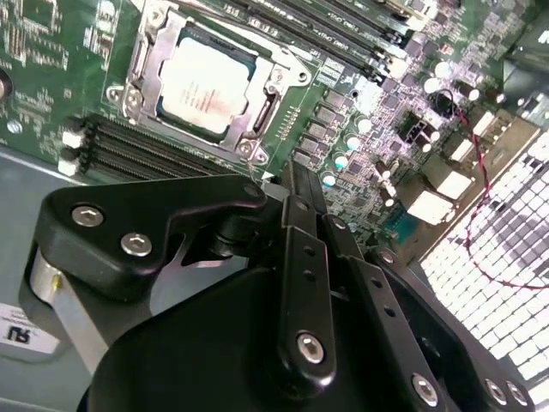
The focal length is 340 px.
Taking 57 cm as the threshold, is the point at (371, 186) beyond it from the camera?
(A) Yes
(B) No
(B) No
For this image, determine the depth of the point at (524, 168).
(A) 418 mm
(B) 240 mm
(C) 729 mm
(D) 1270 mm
(B) 240 mm
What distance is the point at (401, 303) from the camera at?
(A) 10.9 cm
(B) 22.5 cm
(A) 10.9 cm
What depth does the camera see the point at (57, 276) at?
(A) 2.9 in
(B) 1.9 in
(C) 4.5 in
(A) 2.9 in
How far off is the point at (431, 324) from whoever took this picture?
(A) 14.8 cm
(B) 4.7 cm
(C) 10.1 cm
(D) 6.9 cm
(C) 10.1 cm
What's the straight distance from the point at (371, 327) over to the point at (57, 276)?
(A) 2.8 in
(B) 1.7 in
(A) 2.8 in
